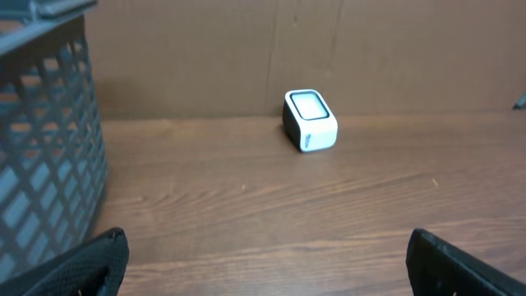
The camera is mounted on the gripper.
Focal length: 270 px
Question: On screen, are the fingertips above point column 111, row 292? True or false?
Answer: true

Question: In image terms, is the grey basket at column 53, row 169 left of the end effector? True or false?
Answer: true

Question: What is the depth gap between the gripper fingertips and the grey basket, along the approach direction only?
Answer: 138mm

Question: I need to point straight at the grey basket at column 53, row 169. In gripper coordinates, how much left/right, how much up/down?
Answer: 193mm to the left; 52mm down

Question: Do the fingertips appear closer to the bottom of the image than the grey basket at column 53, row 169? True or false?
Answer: true

